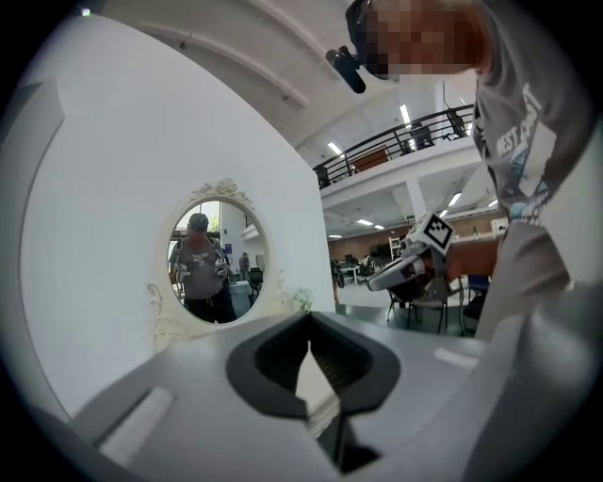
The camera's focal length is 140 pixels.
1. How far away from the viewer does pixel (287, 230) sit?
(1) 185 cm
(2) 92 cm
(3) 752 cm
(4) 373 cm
2
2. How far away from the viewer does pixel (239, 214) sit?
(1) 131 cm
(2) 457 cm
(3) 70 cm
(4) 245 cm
3
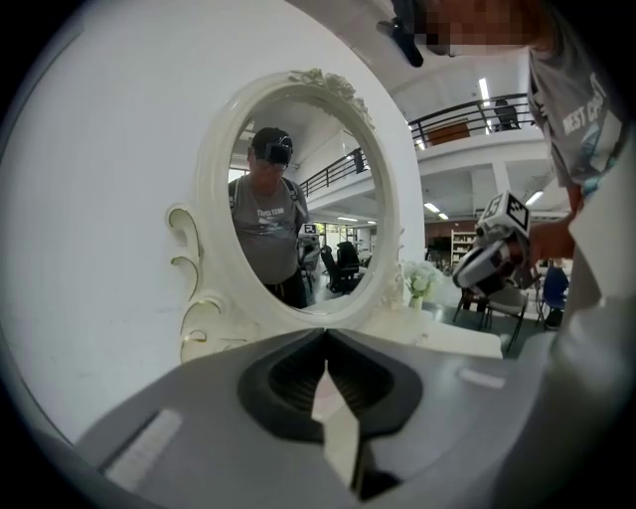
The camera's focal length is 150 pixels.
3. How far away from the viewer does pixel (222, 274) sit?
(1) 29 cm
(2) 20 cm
2
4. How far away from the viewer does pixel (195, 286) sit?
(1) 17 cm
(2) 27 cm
1
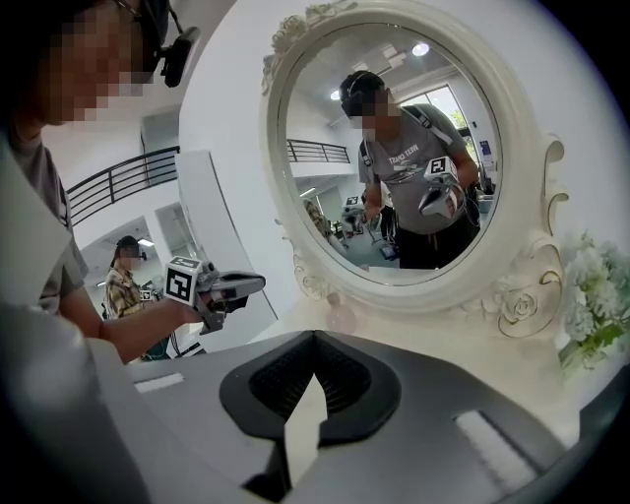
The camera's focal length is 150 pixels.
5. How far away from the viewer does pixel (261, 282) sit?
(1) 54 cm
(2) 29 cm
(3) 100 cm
2
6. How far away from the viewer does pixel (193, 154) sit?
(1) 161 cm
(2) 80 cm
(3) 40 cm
2
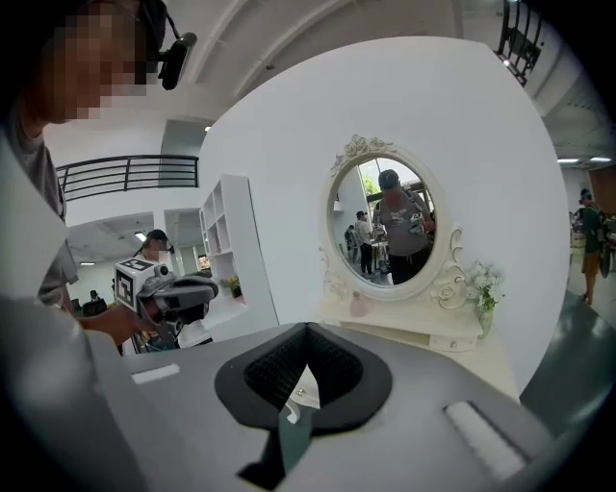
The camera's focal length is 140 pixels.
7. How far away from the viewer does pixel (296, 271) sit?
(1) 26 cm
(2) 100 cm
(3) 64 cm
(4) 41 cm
2
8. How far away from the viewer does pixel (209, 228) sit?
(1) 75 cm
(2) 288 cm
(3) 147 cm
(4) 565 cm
3
